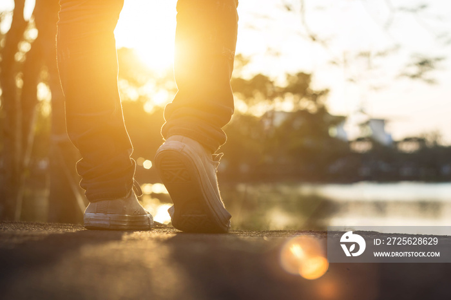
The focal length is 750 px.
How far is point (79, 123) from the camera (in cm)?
152.2
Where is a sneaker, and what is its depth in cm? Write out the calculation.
Location: (192, 185)
Opposite edges: (174, 135), (210, 232)
Size in pixels = √((210 - 174)² + (232 - 135)²) = 103 px
True size ≈ 20.5 cm
Distance = focal length · true size / size in pixels = 750 · 20.5 / 103 = 149.3 cm
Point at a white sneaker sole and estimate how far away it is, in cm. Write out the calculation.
Location: (118, 221)
Opposite edges: (84, 220), (153, 223)
Size in pixels = √((153 - 84)² + (223 - 220)²) = 69 px
True size ≈ 14.3 cm
Distance = focal length · true size / size in pixels = 750 · 14.3 / 69 = 155.4 cm
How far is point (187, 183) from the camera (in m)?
1.475
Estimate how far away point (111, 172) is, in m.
1.550
